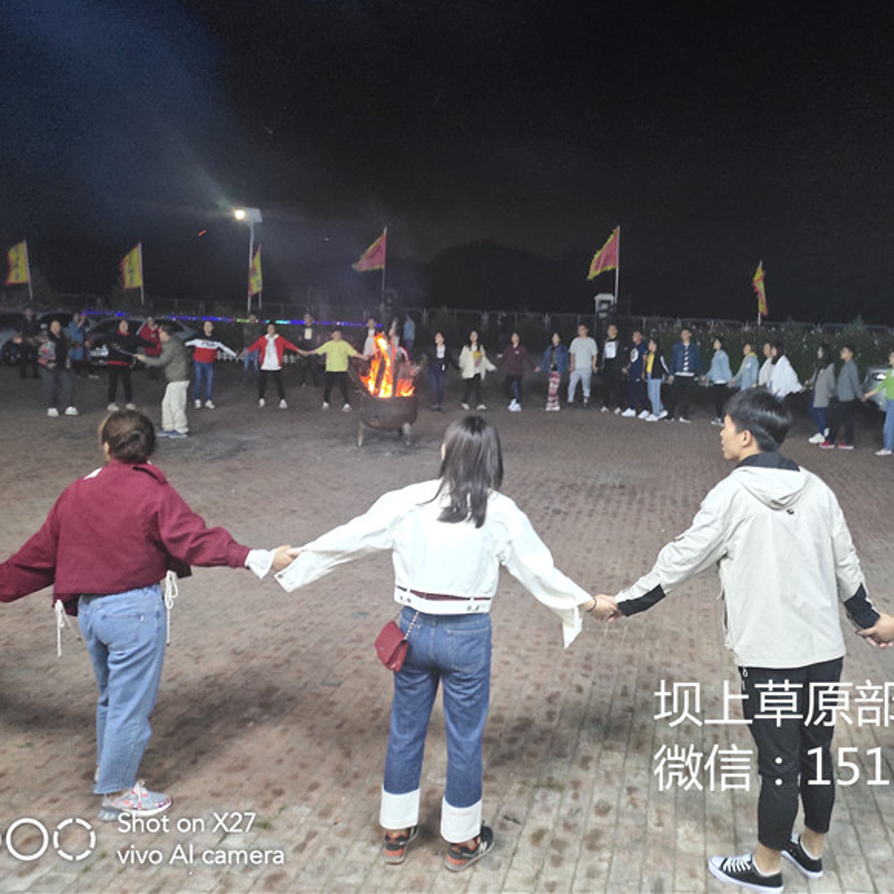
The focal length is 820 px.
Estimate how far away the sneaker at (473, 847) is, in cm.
308.7
